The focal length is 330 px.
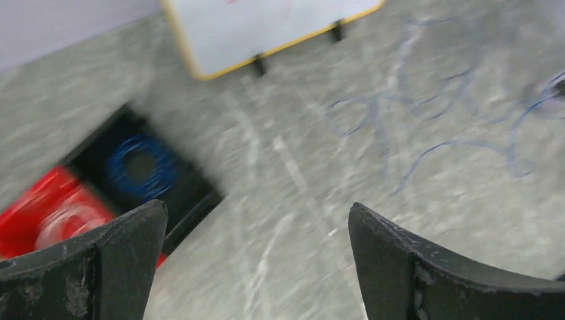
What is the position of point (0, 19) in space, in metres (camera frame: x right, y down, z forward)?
(-0.367, -0.183, 0.410)

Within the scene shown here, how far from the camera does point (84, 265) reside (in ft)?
0.27

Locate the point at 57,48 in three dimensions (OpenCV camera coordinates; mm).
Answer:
(-350, -173, 494)

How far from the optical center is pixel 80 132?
0.48 metres

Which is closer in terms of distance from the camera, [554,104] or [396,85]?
[396,85]

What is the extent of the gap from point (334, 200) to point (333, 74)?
0.21 metres

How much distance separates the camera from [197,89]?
1.706 ft

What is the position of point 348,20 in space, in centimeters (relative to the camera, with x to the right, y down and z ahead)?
(11.1, -23.3, 55.7)

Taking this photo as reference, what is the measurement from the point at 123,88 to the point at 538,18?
2.548 feet

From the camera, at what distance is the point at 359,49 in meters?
0.58

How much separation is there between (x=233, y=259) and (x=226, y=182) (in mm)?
117

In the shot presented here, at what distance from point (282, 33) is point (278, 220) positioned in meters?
0.29

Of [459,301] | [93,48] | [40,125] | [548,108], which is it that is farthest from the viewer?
[548,108]

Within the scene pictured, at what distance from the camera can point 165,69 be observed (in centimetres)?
51.7

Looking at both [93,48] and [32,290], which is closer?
[32,290]

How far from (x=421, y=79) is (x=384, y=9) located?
143mm

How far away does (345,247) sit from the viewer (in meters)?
0.52

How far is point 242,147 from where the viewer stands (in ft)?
1.70

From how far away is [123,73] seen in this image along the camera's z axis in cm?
50.5

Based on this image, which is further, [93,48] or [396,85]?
[396,85]

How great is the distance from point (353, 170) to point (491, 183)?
251 millimetres

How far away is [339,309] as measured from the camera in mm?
501

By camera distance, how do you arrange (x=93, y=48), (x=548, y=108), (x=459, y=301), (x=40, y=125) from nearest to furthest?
(x=459, y=301), (x=40, y=125), (x=93, y=48), (x=548, y=108)
